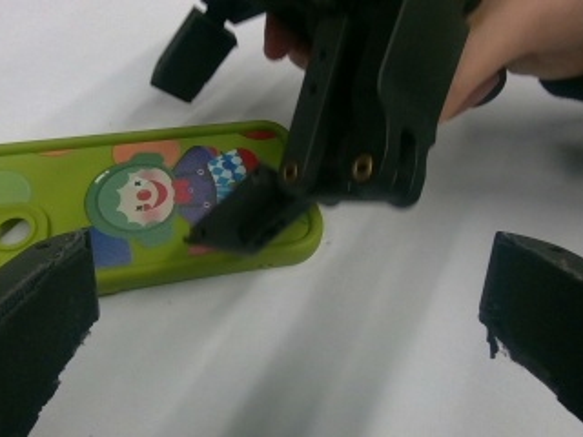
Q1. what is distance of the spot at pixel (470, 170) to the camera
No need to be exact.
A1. 22 centimeters.

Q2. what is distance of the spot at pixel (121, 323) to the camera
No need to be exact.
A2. 14 centimeters.

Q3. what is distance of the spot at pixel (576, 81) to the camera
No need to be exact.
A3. 18 centimeters.

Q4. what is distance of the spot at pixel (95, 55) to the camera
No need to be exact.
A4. 22 centimeters.

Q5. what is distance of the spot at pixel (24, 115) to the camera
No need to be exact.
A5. 19 centimeters.

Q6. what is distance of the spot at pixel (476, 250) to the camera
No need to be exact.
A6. 19 centimeters.

